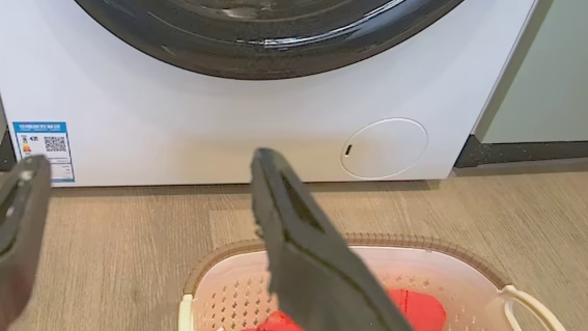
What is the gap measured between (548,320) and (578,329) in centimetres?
26.5

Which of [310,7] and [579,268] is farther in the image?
[579,268]

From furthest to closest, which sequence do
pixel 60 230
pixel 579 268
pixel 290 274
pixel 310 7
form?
1. pixel 579 268
2. pixel 60 230
3. pixel 310 7
4. pixel 290 274

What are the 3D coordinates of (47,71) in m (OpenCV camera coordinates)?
(-0.274, -0.104, 0.528)

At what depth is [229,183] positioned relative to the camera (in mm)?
760

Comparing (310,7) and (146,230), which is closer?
(310,7)

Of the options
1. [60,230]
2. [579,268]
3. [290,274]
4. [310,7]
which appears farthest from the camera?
[579,268]

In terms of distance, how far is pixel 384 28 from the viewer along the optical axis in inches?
21.26

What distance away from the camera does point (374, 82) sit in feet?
2.102

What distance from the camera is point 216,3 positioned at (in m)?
0.499

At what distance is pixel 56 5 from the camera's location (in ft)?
1.554

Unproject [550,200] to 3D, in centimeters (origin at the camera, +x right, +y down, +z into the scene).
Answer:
(36.4, 4.7, 86.0)

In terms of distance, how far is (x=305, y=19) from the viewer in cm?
52.4

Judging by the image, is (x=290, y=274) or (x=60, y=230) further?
(x=60, y=230)

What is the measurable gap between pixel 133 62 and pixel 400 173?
41.7cm

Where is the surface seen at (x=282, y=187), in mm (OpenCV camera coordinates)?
(-2, 4, 93)

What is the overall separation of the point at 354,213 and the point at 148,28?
1.342 feet

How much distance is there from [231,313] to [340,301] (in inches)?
18.99

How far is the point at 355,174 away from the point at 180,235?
0.844 feet

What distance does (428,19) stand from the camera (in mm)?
542

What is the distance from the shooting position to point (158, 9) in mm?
481

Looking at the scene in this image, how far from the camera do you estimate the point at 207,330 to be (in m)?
0.501

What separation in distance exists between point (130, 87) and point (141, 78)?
0.76 inches
